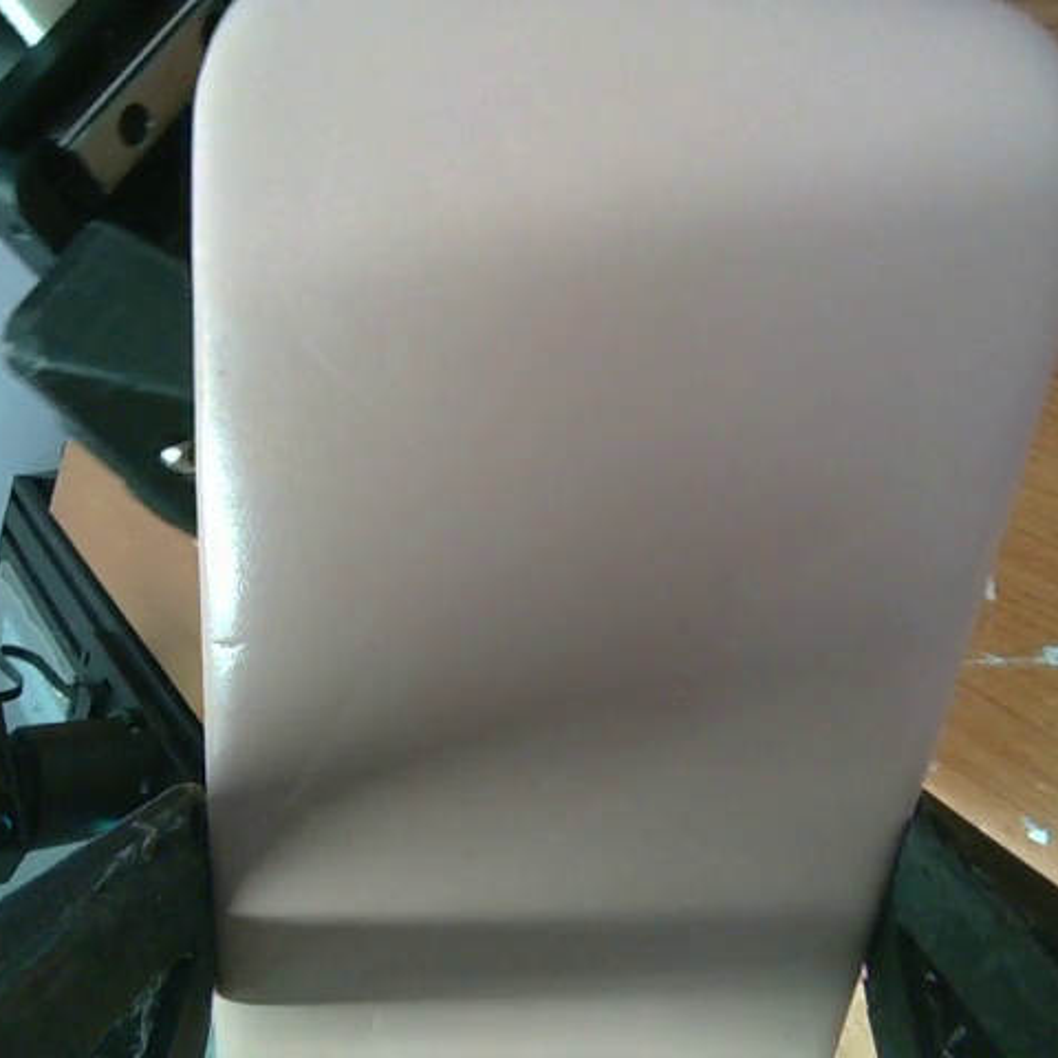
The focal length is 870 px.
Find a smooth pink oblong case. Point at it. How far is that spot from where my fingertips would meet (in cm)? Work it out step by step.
Where the fingertips would meet: pixel (543, 818), depth ≈ 9.6 cm
Smooth pink oblong case: pixel (618, 441), depth ≈ 6.8 cm
Ahead = object depth − fingertip depth = 6.8 − 9.6 = -2.8 cm
Right of the fingertips ≈ 0.5 cm
Down from the fingertips ≈ -3.9 cm
Distance = √(ahead² + right² + down²) = √((-2.8)² + 0.5² + (-3.9)²) = 4.8 cm
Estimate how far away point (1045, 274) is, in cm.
6.5
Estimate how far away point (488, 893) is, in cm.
8.4
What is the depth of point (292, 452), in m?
0.070
